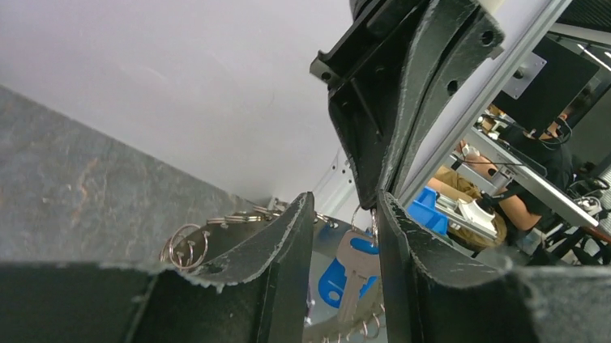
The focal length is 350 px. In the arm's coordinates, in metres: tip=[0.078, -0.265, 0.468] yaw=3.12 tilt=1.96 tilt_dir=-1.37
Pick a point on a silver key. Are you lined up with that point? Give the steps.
Silver key: at (359, 262)
Spot straight below the gripper: below the image
Error right in the image ≈ 0.028 m
Error up in the image ≈ 0.010 m
Image right, in the arm's axes = (cos(yaw), sin(yaw)) = (cos(3.12), sin(3.12)) = (-1.000, 0.022)
Image up, in the arm's axes = (-sin(yaw), cos(yaw)) = (-0.022, -1.000)
Move = error right × image right + error up × image up = 0.028 × (-1.000, 0.022) + 0.010 × (-0.022, -1.000) = (-0.028, -0.009) m
Goal = tip + move = (0.078, -0.265) + (-0.028, -0.009) = (0.050, -0.274) m
Distance to move = √((-0.028)² + (-0.009)²) = 0.029 m
Lined up (within 0.02 m)? 0.029 ≥ 0.02, so no
